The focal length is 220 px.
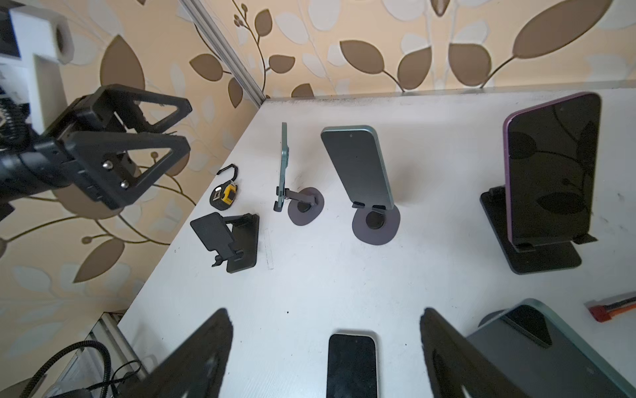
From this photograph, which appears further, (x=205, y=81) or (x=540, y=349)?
(x=205, y=81)

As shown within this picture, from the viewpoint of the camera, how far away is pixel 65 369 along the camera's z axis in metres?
0.52

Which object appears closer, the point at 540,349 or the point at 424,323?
the point at 424,323

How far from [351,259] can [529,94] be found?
42.2 centimetres

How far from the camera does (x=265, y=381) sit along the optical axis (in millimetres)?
344

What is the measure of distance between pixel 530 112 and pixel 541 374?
0.671 feet

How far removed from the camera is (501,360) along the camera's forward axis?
8.17 inches

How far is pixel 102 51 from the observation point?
19.03 inches

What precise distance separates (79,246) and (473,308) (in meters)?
0.79

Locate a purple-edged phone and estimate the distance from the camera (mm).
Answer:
(551, 165), 218 mm

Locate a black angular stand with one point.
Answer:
(530, 256)

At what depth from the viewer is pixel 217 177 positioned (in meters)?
0.66

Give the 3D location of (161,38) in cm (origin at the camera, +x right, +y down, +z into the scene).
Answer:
(-42.0, -36.5, 56.4)

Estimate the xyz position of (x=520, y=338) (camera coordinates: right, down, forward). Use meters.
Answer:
(0.155, 0.109, 0.177)

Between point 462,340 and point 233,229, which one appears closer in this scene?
point 462,340

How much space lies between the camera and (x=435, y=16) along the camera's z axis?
0.40 m

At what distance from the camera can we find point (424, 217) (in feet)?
1.21

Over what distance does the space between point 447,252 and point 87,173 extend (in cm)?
42.0

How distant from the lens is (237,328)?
40.4cm
